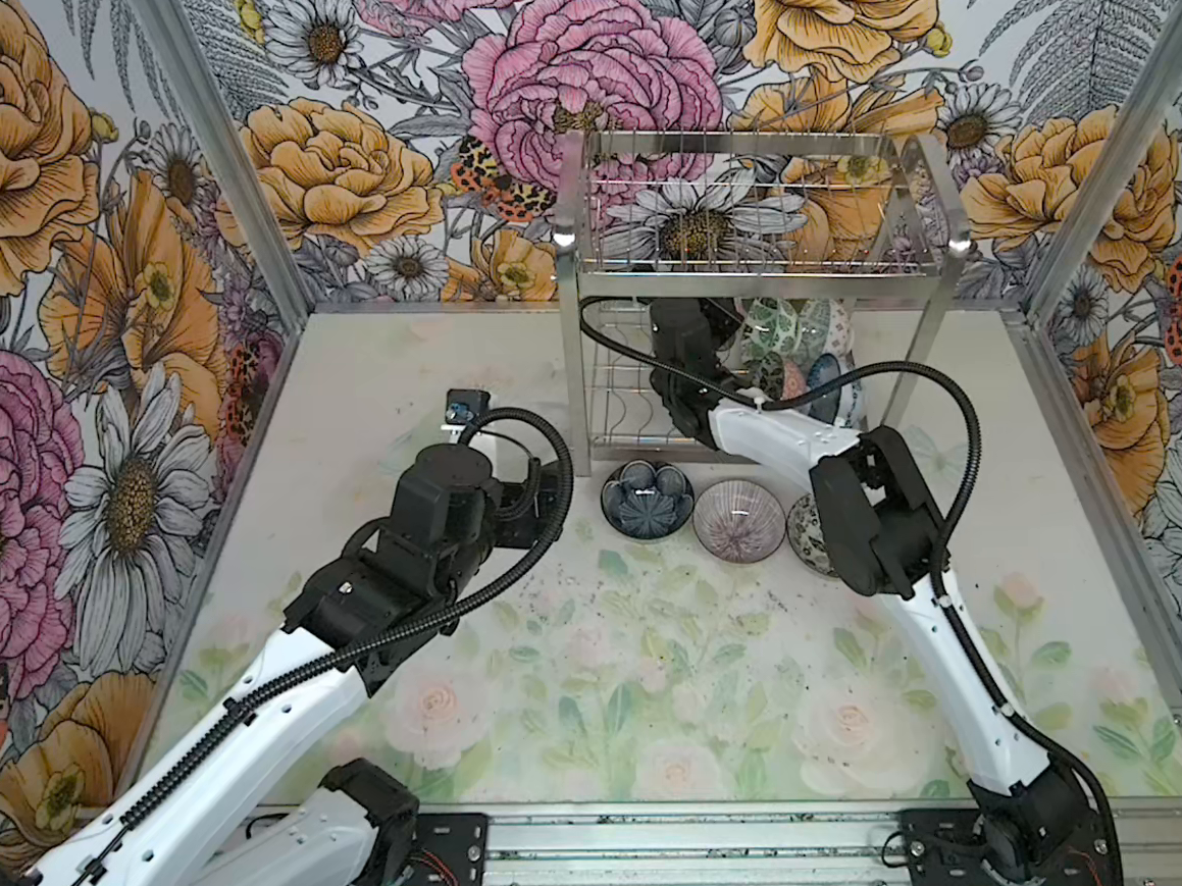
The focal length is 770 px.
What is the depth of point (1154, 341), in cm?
101.5
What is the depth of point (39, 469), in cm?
72.5
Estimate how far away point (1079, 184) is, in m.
1.11
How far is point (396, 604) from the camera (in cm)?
52.8
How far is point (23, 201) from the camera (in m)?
0.70
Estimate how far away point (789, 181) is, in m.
1.10
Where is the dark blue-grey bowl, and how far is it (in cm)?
(644, 499), 99.4 cm
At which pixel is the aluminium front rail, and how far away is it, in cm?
(702, 853), 76.7 cm
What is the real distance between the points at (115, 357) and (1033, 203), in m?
1.20
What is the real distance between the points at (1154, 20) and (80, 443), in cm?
129.4
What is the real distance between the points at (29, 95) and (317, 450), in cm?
51.2
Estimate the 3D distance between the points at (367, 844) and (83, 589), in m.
0.41
